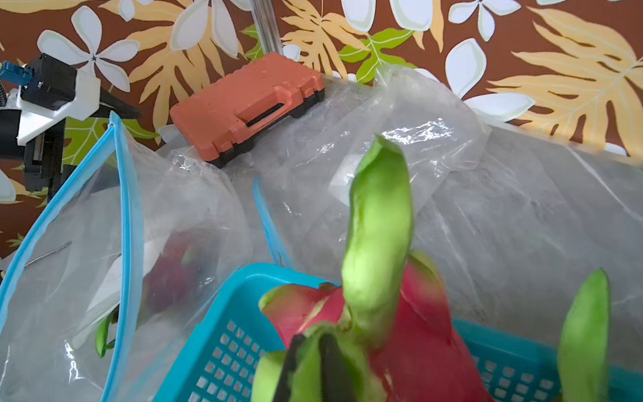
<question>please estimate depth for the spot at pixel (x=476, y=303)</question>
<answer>0.343m</answer>
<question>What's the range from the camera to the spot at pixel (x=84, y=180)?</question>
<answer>0.209m</answer>
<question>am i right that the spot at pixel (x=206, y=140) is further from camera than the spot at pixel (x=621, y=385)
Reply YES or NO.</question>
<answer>YES</answer>
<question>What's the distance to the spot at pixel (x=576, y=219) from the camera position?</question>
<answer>0.381m</answer>
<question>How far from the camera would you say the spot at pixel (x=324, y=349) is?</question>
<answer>0.085m</answer>
